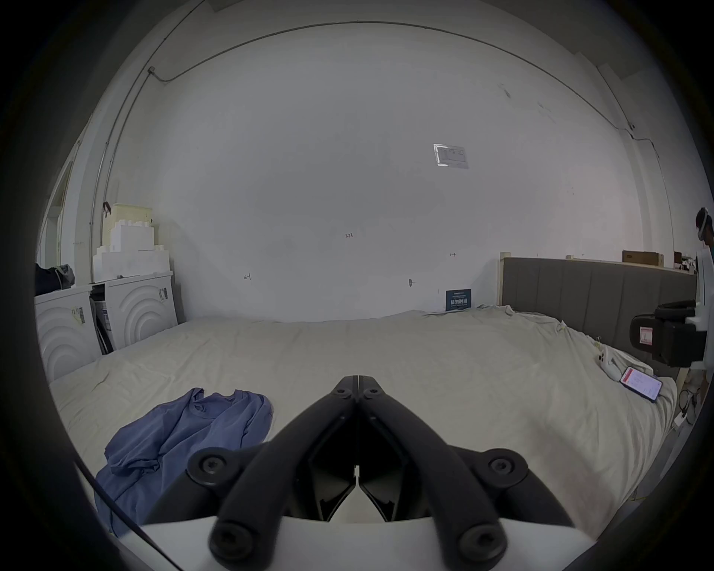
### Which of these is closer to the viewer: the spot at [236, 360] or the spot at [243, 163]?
the spot at [236, 360]

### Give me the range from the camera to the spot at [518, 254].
1.162 m or so.

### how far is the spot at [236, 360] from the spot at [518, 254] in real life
About 1.681 m, straight-line.

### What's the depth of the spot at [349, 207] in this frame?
1.137 m.

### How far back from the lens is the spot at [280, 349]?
0.736 m.

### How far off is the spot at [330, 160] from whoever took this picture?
1.094 m, roughly.

